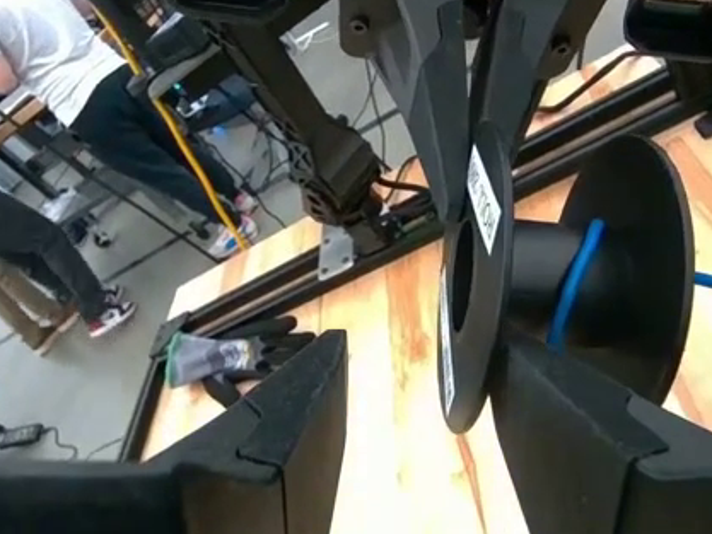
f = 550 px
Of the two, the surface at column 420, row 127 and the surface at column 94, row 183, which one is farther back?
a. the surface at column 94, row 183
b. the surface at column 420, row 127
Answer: a
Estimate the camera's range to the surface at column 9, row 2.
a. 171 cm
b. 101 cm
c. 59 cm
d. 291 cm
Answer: a
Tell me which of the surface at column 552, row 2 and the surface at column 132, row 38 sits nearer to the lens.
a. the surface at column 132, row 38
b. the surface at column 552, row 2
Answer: b
